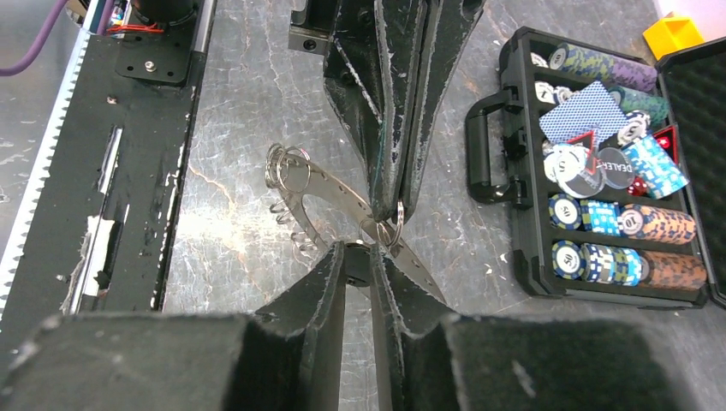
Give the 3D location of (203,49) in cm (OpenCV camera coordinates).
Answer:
(-18.3, -18.3, 42.6)

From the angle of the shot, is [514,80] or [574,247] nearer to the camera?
[574,247]

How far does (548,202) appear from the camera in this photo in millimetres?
388

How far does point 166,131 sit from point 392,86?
0.339 meters

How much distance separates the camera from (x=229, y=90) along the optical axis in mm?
417

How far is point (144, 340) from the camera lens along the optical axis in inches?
1.30

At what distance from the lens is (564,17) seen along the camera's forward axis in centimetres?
57.5

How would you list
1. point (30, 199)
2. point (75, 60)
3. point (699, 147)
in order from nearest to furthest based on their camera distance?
point (30, 199) → point (75, 60) → point (699, 147)

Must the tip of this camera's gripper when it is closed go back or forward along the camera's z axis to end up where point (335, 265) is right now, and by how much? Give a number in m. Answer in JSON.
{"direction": "back", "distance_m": 0.034}

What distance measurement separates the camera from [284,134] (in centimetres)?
41.3

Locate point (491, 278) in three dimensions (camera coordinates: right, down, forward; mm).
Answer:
(145, 80, 409)

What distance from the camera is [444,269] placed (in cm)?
40.1

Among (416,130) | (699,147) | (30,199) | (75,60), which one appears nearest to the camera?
(416,130)

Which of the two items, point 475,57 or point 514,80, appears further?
point 475,57

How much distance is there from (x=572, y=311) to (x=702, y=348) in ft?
0.568

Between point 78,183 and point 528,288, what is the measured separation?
456mm

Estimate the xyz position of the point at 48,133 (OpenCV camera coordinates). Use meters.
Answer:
(-0.307, -0.072, 0.359)

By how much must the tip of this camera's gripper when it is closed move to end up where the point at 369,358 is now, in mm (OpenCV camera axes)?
(10, 130, 207)

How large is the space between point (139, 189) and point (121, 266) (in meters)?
0.076

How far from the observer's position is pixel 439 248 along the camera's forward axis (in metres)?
0.407

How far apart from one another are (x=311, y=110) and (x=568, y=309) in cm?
37.2

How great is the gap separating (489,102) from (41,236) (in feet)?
1.576

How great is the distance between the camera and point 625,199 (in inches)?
16.21

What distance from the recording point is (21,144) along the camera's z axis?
351 millimetres

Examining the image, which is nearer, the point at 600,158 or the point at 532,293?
the point at 532,293

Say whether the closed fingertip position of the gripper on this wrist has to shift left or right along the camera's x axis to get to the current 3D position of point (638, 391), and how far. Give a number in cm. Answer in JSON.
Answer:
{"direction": "right", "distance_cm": 2.5}

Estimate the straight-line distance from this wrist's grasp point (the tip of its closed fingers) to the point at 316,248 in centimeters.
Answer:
23.6
